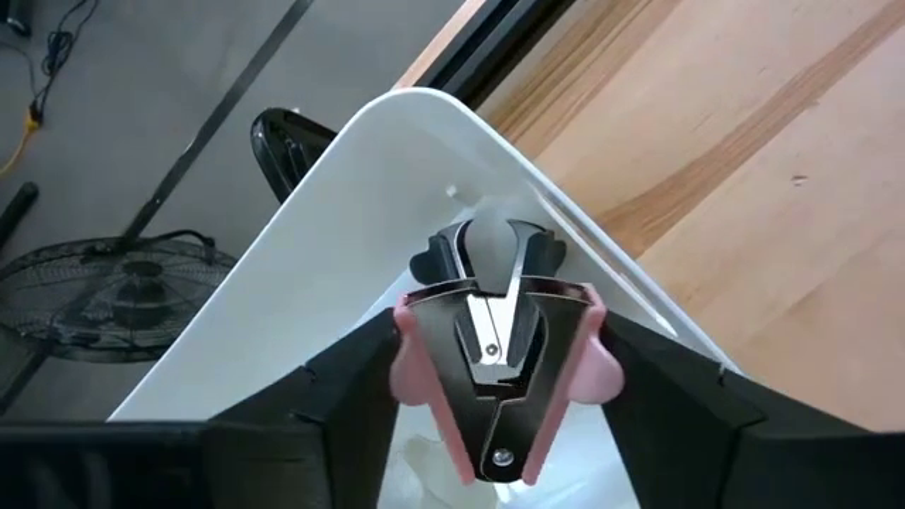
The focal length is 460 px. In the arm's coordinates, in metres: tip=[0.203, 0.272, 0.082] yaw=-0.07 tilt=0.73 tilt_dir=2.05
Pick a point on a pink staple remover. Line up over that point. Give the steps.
Pink staple remover: at (494, 347)
Where the gripper would land: (498, 338)
Error right in the image ~ 0.005 m
Error up in the image ~ -0.003 m
Image right, in the arm's axes = (cos(yaw), sin(yaw)) = (cos(-0.07), sin(-0.07)) = (0.998, -0.070)
Image up, in the arm's axes = (-sin(yaw), cos(yaw)) = (0.070, 0.998)
Move = error right * image right + error up * image up = 0.005 * (0.998, -0.070) + (-0.003) * (0.070, 0.998) = (0.005, -0.003) m
Target = tip + move = (0.203, 0.272) + (0.005, -0.003) = (0.208, 0.269) m
Distance to move = sqrt(0.005**2 + (-0.003)**2) = 0.006 m
Lined up before the move (within 0.02 m)? 0.006 < 0.02, so yes
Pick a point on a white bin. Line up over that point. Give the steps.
White bin: at (354, 212)
Where the gripper would land: (498, 338)
Error right in the image ~ -0.052 m
Error up in the image ~ 0.044 m
Image right, in the arm's axes = (cos(yaw), sin(yaw)) = (cos(-0.07), sin(-0.07)) = (0.998, -0.070)
Image up, in the arm's axes = (-sin(yaw), cos(yaw)) = (0.070, 0.998)
Move = error right * image right + error up * image up = -0.052 * (0.998, -0.070) + 0.044 * (0.070, 0.998) = (-0.049, 0.048) m
Target = tip + move = (0.203, 0.272) + (-0.049, 0.048) = (0.154, 0.320) m
Distance to move = sqrt((-0.049)**2 + 0.048**2) = 0.069 m
Lined up before the move (within 0.02 m)? 0.069 >= 0.02, so no
